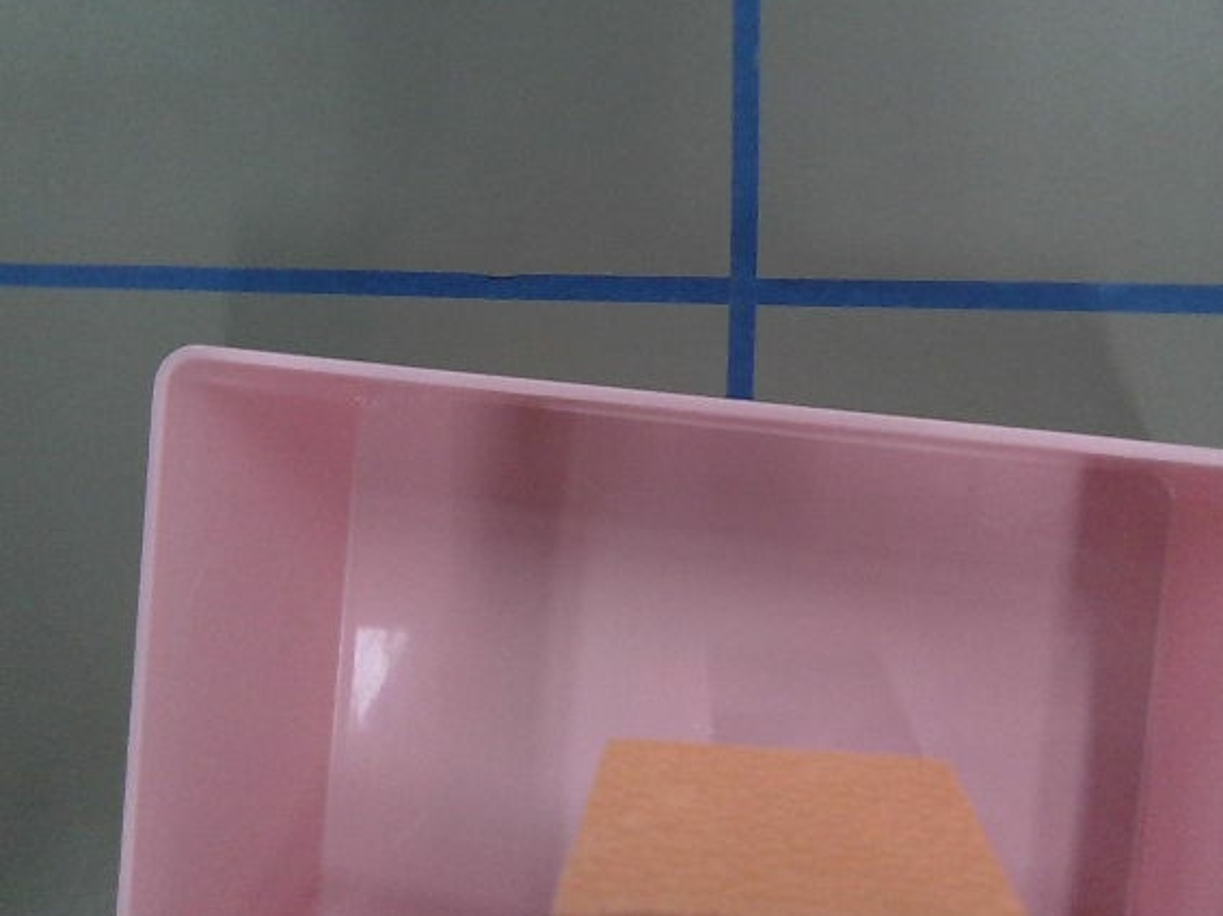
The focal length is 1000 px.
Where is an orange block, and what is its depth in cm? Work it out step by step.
Position in the image: (707, 845)
Opposite edges: (578, 842), (986, 842)
Span in pixels = 986 − 578 = 408 px
Actual span ≈ 6.1 cm
Distance = focal length × actual span / span in pixels = 1000 × 6.1 / 408 = 15.0 cm
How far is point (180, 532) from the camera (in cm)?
31.6
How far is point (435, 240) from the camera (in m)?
0.389
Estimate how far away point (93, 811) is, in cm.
42.6
